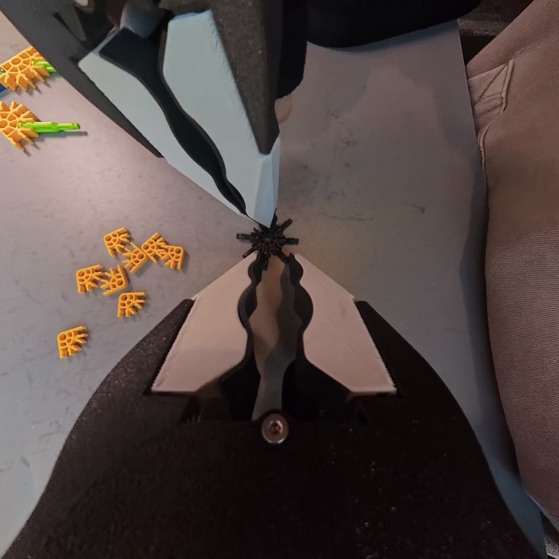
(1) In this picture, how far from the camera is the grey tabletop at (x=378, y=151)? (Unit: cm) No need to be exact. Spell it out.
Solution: seventeen centimetres
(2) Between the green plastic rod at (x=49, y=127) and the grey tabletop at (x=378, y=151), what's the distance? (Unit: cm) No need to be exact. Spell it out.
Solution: twenty-three centimetres
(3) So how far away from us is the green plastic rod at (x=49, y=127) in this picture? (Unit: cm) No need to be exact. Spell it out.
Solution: sixteen centimetres
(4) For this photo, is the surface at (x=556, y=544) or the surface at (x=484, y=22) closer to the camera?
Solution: the surface at (x=556, y=544)
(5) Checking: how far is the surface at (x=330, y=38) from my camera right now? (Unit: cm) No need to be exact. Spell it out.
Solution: nineteen centimetres
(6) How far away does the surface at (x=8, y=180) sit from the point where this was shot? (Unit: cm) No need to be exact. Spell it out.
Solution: sixteen centimetres
